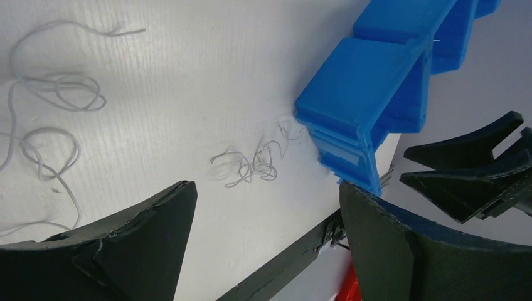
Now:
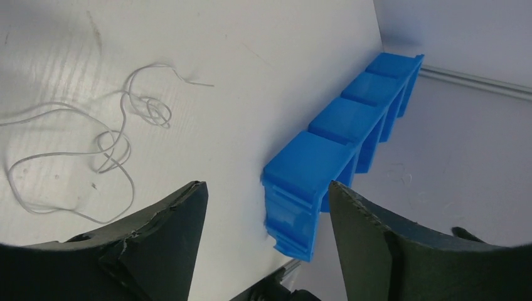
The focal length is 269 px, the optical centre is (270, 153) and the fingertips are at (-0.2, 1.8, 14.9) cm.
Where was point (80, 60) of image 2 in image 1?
out of view
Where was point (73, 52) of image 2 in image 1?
out of view
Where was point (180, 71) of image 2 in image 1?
[93, 23]
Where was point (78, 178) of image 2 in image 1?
[29, 189]
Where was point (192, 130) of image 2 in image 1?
[156, 94]
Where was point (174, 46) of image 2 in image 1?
out of view
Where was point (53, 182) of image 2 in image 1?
[2, 201]
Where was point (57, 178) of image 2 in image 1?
[3, 197]
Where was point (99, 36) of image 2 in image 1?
out of view
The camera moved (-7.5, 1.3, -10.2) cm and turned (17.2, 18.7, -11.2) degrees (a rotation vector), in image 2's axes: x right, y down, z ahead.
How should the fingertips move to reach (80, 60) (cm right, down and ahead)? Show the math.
Same point in image 1: out of view, so can't triangulate
Depth by eye ≈ 18.8 cm
Right of the camera ≈ -13.6 cm
Down from the camera ≈ -6.6 cm
From the fingertips = (right, down, depth) - fingertips = (-13.6, -6.6, 18.8) - (-0.2, 1.8, 14.9) = (-13.4, -8.4, 3.9) cm
Between the fingers? no
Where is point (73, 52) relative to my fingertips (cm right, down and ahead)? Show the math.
Same point in image 1: out of view, so can't triangulate
Depth by eye ≈ 18.3 cm
Right of the camera ≈ -13.7 cm
Down from the camera ≈ -7.0 cm
From the fingertips = (right, down, depth) - fingertips = (-13.7, -7.0, 18.3) - (-0.2, 1.8, 14.9) = (-13.5, -8.8, 3.4) cm
Between the fingers? no
